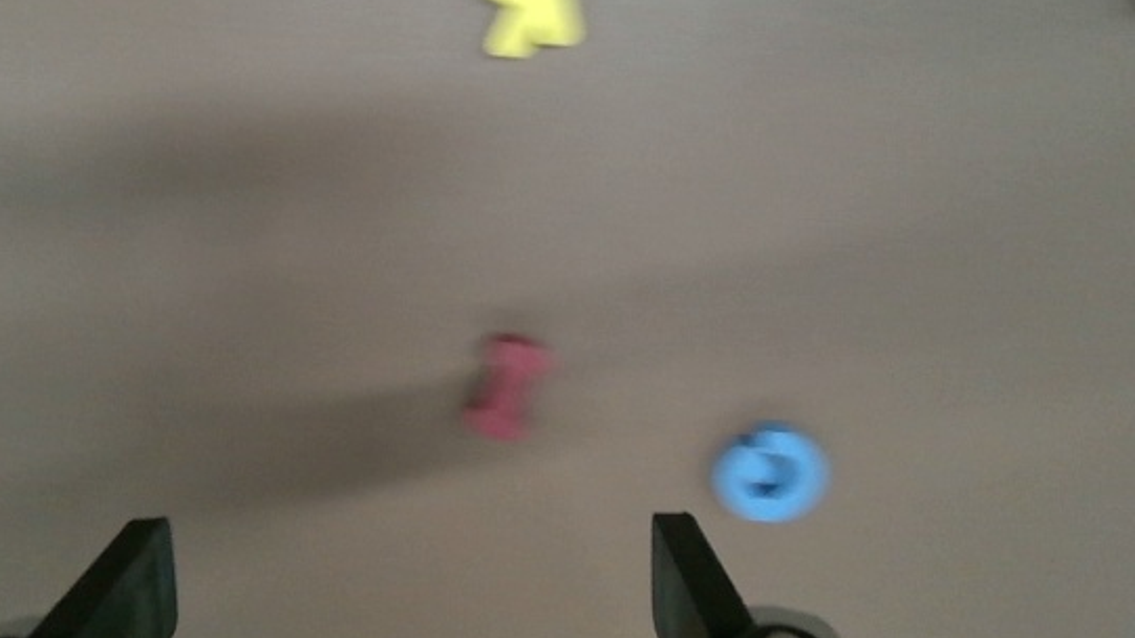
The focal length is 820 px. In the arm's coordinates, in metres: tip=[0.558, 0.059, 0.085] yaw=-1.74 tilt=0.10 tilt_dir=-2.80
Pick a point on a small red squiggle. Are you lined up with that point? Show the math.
Small red squiggle: pixel (506, 385)
Where the gripper would land: (416, 361)
Gap right in the picture ~ 0.028 m
Gap up in the picture ~ -0.007 m
Picture right, in the arm's axes = (cos(yaw), sin(yaw)) = (cos(-1.74), sin(-1.74)) = (-0.168, -0.986)
Picture up, in the arm's axes = (-sin(yaw), cos(yaw)) = (0.986, -0.168)
Move = gap right * picture right + gap up * picture up = 0.028 * (-0.168, -0.986) + (-0.007) * (0.986, -0.168) = (-0.012, -0.026) m
Target = tip + move = (0.558, 0.059) + (-0.012, -0.026) = (0.546, 0.033) m
Distance to move = sqrt((-0.012)**2 + (-0.026)**2) = 0.029 m
Lined up (within 0.02 m)? 0.029 >= 0.02, so no
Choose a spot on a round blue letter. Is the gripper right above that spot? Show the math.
Round blue letter: pixel (771, 473)
Where the gripper would land: (416, 361)
Gap right in the picture ~ 0.116 m
Gap up in the picture ~ -0.042 m
Picture right, in the arm's axes = (cos(yaw), sin(yaw)) = (cos(-1.74), sin(-1.74)) = (-0.168, -0.986)
Picture up, in the arm's axes = (-sin(yaw), cos(yaw)) = (0.986, -0.168)
Move = gap right * picture right + gap up * picture up = 0.116 * (-0.168, -0.986) + (-0.042) * (0.986, -0.168) = (-0.061, -0.107) m
Target = tip + move = (0.558, 0.059) + (-0.061, -0.107) = (0.497, -0.048) m
Distance to move = sqrt((-0.061)**2 + (-0.107)**2) = 0.123 m
Lined up (within 0.02 m)? 0.123 >= 0.02, so no
